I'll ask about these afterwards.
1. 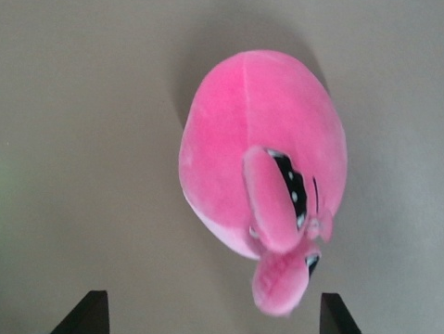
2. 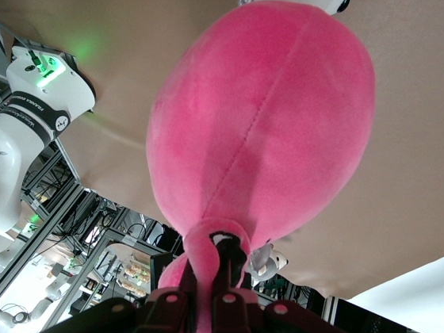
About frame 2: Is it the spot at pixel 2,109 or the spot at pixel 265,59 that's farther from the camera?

The spot at pixel 2,109.

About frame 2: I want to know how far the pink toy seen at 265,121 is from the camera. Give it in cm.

14.8 cm.

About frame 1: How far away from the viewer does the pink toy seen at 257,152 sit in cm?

20.3 cm.

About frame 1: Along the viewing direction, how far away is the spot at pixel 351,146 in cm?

35.2 cm.

